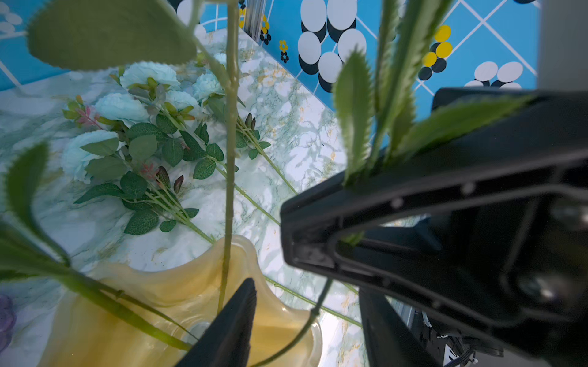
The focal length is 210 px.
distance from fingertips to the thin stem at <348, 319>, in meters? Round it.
Roughly 0.33m

